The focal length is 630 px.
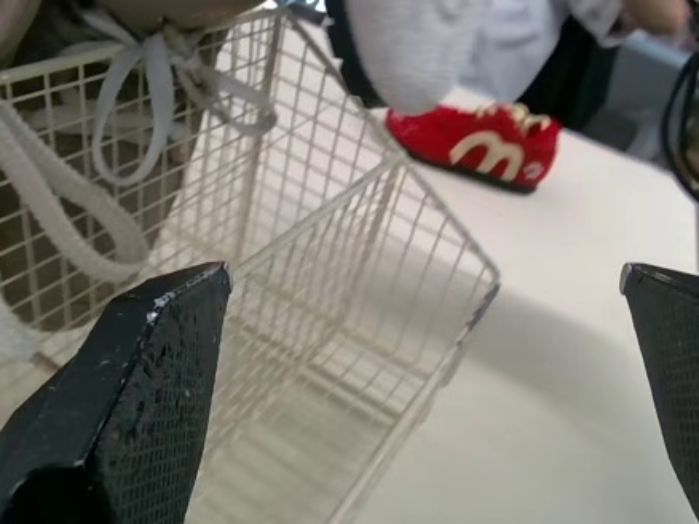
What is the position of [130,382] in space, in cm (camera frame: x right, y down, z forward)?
(-2.2, 1.2, 6.5)

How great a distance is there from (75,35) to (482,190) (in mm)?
445

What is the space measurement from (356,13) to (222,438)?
0.700 feet

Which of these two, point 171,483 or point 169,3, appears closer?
point 171,483

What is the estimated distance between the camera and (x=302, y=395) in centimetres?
34.8

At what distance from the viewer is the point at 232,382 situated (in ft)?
1.12

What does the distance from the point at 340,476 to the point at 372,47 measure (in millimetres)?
209

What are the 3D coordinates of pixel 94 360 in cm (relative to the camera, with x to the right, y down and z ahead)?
(-2.7, 1.0, 6.7)

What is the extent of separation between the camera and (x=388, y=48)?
0.646 feet

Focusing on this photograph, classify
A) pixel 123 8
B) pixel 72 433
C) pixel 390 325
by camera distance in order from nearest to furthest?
pixel 72 433, pixel 123 8, pixel 390 325

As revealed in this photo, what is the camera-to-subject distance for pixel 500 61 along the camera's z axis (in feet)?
3.03

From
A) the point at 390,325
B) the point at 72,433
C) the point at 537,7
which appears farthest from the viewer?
the point at 537,7

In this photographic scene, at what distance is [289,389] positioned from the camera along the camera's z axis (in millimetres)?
349

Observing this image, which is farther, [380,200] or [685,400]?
[380,200]

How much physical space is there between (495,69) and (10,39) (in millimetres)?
863

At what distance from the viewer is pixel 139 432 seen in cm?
6.7

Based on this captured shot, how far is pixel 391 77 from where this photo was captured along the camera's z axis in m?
0.20

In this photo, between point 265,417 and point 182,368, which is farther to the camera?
point 265,417

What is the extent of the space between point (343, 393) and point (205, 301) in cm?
27.4

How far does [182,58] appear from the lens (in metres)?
0.21

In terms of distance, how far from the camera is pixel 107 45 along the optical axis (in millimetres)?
191

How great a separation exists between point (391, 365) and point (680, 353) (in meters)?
0.30

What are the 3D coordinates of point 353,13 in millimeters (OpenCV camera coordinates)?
(2, -78, 196)
